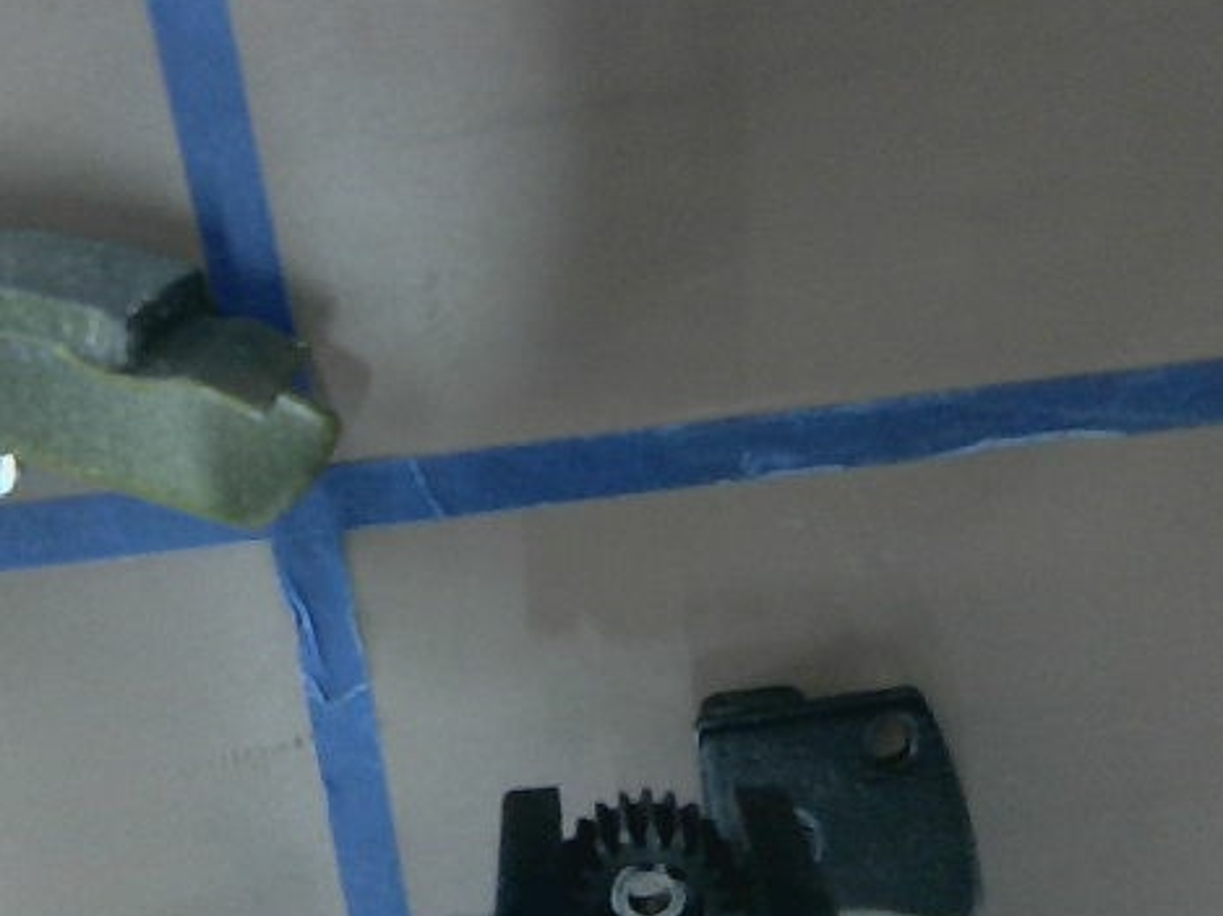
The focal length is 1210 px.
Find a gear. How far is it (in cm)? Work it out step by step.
Position in the image: (650, 862)
Opposite edges: (576, 897), (735, 880)
Size in the image = √((735 − 576)² + (897 − 880)²) = 160 px
Actual size ≈ 1.7 cm
Distance from the camera = focal length × actual size / size in the image = 1210 × 1.7 / 160 = 12.9 cm
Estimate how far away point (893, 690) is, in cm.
18.0
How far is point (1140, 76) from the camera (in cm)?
16.1
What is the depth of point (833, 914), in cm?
12.0
